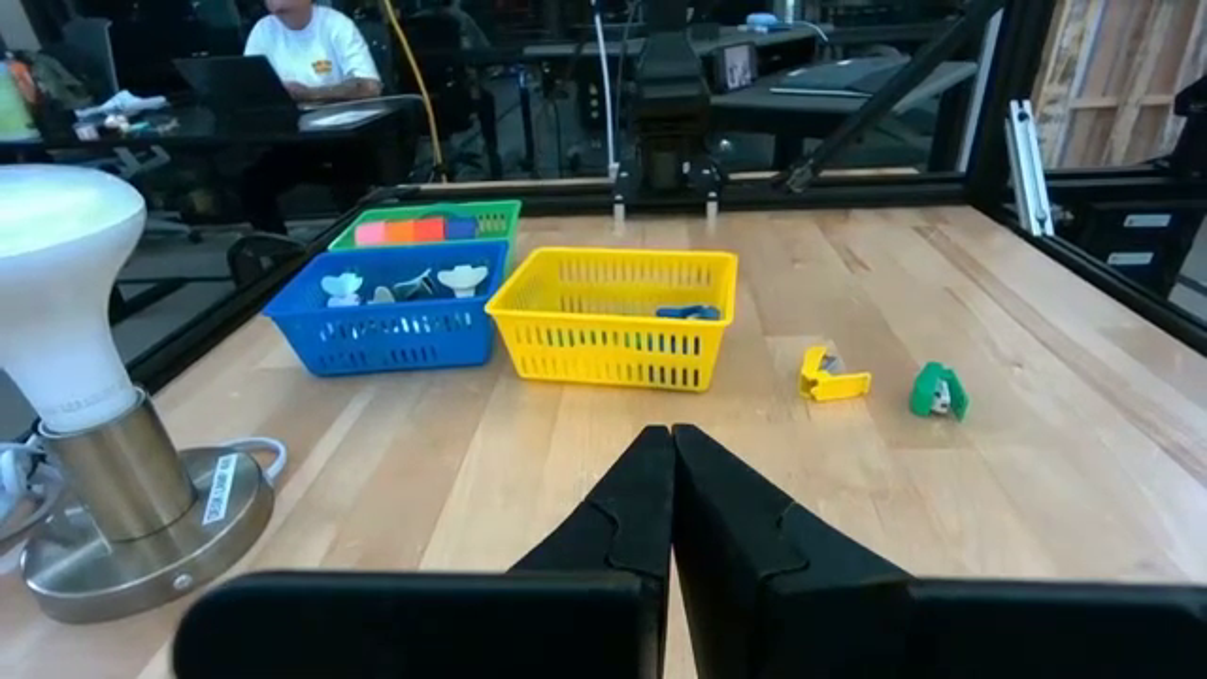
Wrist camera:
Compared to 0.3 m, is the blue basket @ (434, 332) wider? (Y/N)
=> N
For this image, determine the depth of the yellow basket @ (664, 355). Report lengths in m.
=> It's 0.367 m away.
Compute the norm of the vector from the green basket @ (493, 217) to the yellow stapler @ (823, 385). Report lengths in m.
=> It comes to 0.356 m.
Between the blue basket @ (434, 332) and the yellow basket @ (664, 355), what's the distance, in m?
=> Just about 0.156 m.
